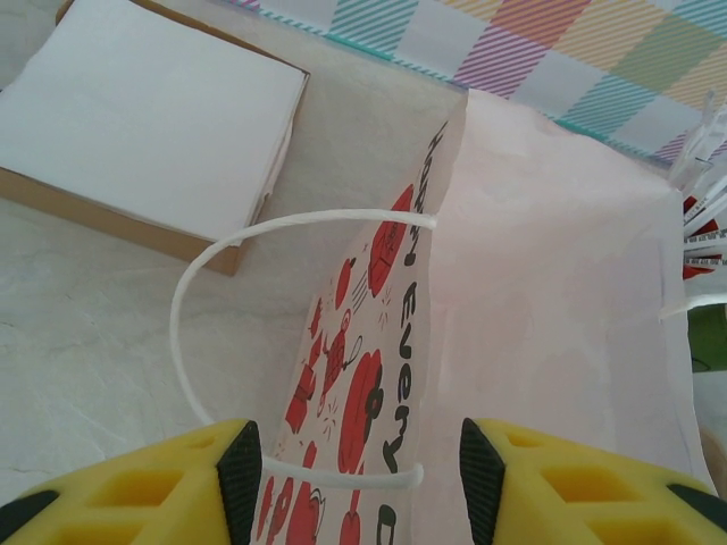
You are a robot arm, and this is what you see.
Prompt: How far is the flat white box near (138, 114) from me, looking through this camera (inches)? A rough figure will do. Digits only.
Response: 14

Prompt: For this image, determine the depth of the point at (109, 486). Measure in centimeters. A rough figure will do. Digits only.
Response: 7

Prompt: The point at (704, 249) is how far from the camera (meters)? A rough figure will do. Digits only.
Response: 0.44

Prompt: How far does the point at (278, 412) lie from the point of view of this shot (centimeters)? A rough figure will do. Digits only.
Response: 36

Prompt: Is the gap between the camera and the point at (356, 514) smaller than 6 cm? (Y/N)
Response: N

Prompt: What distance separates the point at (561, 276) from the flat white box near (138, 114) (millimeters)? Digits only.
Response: 338

